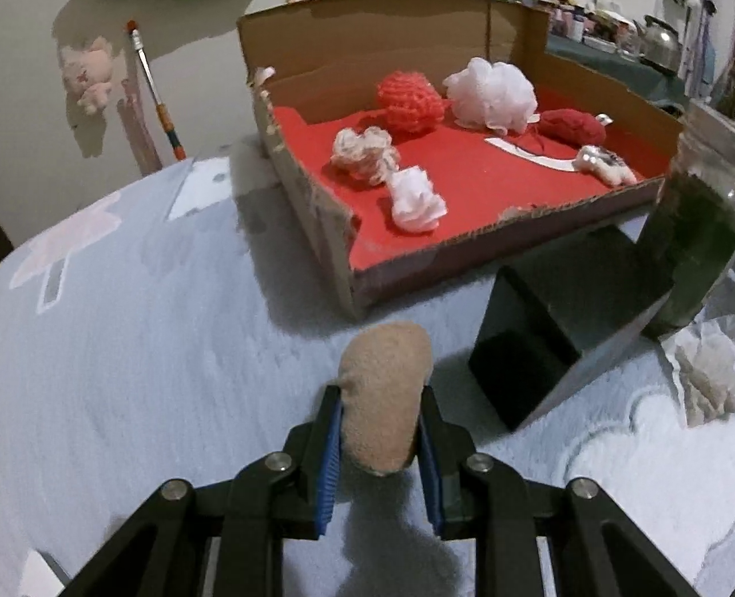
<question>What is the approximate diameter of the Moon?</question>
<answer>About 3,475 kilometres</answer>
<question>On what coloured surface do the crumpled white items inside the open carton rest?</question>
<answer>On a red lining</answer>
<question>What is the distance between the camera and the black box at <560, 335>?</question>
<answer>8.8 cm</answer>
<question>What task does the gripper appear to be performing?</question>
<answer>The gripper appears to be picking up or moving a soft brown object.</answer>
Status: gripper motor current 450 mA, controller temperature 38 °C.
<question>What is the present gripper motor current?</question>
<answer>The gripper motor current is 450 mA.</answer>
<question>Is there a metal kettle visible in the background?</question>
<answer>Yes, a metal kettle is visible in the background.</answer>
